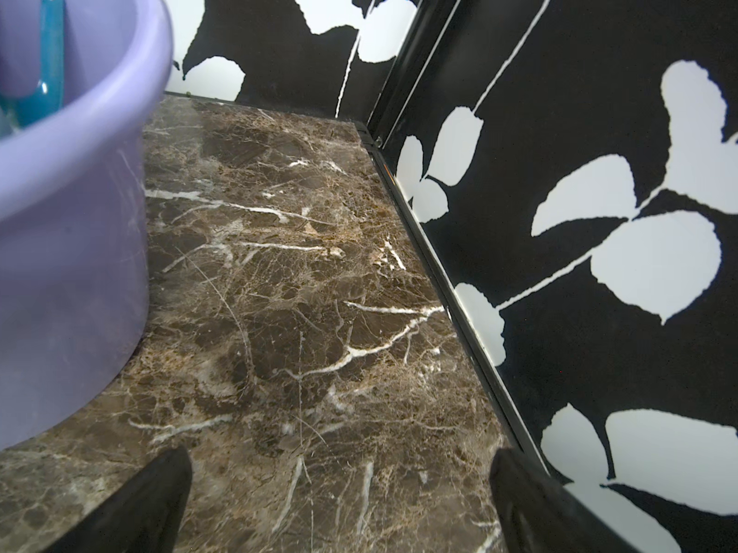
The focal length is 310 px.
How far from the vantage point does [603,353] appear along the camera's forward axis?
0.312 meters

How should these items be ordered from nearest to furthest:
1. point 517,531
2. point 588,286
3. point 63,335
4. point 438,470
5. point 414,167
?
point 517,531 < point 63,335 < point 438,470 < point 588,286 < point 414,167

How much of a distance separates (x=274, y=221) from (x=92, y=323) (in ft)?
0.652

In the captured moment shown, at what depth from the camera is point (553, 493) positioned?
0.250 ft

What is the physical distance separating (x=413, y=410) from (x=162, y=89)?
260mm

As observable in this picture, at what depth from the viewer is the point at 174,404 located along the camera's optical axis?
0.191m

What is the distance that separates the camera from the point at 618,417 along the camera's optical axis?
0.305m

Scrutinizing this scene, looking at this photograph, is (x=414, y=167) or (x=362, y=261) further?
(x=414, y=167)

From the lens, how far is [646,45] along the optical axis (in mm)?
274

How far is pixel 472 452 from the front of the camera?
0.273 meters

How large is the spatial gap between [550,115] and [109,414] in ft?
1.439

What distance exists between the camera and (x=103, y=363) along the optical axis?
0.155 metres

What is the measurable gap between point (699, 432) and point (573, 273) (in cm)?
14.2

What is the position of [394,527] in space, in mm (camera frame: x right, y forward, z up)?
(17, 215, -164)

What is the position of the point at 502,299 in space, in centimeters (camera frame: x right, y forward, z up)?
(15.6, 39.0, -2.6)

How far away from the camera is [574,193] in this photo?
32.1 cm

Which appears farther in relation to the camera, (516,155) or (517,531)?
(516,155)

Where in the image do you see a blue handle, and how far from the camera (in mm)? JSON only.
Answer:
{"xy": [53, 48], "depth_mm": 131}
